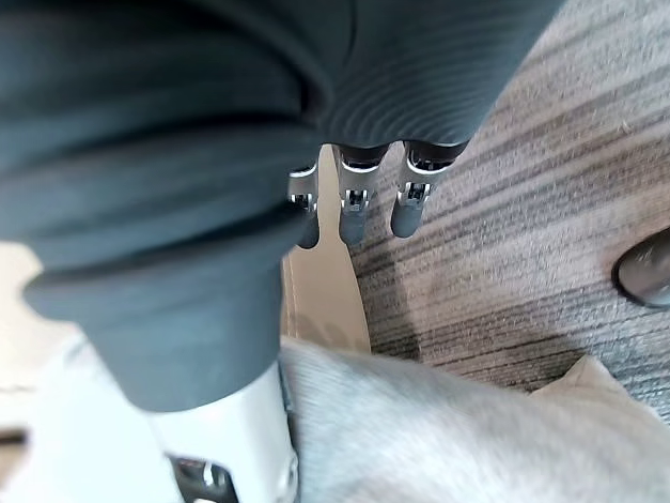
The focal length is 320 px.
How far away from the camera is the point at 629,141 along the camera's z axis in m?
0.342

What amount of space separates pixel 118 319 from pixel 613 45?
53.5 centimetres

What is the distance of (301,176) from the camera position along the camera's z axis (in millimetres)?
134

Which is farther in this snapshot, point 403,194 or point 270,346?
point 403,194

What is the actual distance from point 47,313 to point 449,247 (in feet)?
1.351

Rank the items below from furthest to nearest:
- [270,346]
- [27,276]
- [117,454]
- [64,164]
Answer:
[27,276] → [117,454] → [270,346] → [64,164]

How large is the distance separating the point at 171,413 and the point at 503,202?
0.416 metres

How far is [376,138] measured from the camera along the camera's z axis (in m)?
0.084

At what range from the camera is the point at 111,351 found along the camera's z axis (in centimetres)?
5.3

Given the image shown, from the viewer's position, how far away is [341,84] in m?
0.062

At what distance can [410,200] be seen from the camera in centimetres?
15.9

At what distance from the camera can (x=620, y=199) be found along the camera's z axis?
1.096ft

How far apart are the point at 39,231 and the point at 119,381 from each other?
0.031m

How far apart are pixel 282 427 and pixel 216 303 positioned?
0.037 metres

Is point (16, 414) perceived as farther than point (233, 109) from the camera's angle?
Yes

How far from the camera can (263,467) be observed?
6.7 centimetres

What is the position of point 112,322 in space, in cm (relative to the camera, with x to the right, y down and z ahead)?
(-3.5, 1.1, 4.9)

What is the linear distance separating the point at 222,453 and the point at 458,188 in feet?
1.402

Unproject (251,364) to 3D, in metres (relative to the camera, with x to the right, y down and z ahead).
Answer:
(-0.016, 0.022, 0.061)

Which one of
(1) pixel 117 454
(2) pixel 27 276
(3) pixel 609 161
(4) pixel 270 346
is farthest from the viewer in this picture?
(3) pixel 609 161

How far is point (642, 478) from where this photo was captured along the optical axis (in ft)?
0.375

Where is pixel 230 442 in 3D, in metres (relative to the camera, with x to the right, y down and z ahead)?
(-0.021, 0.038, 0.062)
